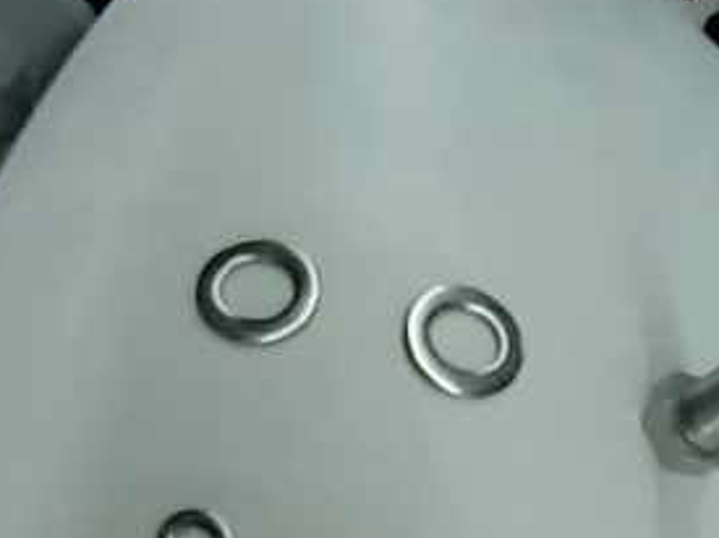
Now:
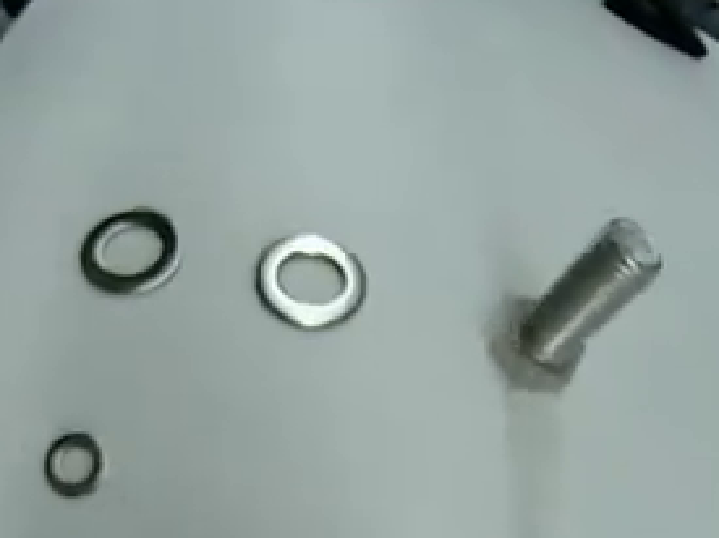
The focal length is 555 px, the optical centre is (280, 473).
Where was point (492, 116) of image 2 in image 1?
[624, 157]
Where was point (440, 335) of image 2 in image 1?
[595, 409]
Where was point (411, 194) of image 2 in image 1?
[558, 243]
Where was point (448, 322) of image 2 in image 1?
[602, 394]
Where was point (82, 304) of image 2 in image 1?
[198, 349]
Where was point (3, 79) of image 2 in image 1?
[92, 79]
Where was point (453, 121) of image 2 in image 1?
[589, 160]
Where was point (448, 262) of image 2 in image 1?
[599, 324]
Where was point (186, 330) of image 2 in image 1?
[324, 390]
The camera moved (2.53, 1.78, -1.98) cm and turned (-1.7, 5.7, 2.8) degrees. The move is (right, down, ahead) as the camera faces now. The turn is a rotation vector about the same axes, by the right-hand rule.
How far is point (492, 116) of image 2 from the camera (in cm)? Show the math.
Same point in image 1: (624, 157)
Lens distortion: too large to triangulate
Depth by eye ≈ 20.8 cm
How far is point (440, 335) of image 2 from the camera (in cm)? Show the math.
Same point in image 1: (595, 409)
Lens distortion: too large to triangulate
Depth by eye ≈ 17.4 cm
